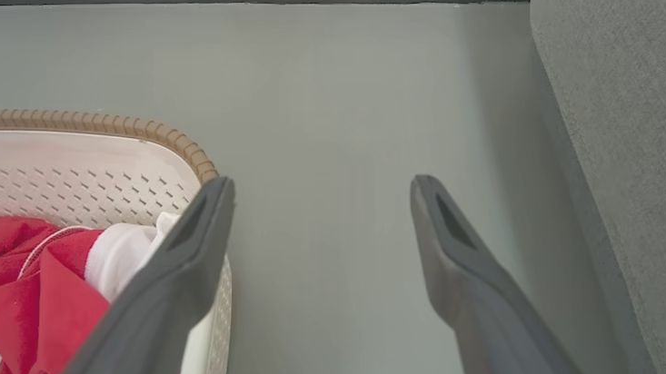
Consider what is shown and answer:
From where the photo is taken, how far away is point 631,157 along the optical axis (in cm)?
22.1

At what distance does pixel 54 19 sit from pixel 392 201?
45.0cm

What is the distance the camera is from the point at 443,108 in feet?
1.374

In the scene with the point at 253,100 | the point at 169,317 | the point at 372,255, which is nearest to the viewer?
the point at 169,317

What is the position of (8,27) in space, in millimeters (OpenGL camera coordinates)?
(-377, 185, -508)

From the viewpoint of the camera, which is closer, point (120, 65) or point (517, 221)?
point (517, 221)

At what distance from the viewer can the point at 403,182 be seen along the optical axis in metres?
0.382

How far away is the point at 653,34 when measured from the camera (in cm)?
20.2

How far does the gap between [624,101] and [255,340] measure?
27.6 cm

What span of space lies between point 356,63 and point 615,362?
0.336m

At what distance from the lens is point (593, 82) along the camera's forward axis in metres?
0.248

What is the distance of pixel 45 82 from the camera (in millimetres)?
460

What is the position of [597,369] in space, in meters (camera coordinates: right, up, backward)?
(0.178, -0.123, -0.297)

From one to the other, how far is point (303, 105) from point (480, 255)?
36.3cm

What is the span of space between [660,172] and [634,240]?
39 mm

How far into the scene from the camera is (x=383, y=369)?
30.8 centimetres

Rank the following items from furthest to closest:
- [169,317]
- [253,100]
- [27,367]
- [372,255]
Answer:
[253,100], [372,255], [27,367], [169,317]

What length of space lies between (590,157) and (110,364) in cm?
26.8

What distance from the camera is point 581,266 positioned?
13.07 inches

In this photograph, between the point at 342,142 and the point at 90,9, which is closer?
the point at 342,142

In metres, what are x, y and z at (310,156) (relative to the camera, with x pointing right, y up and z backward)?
(-0.021, 0.027, -0.401)

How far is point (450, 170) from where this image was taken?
386mm

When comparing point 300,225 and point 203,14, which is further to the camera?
point 203,14
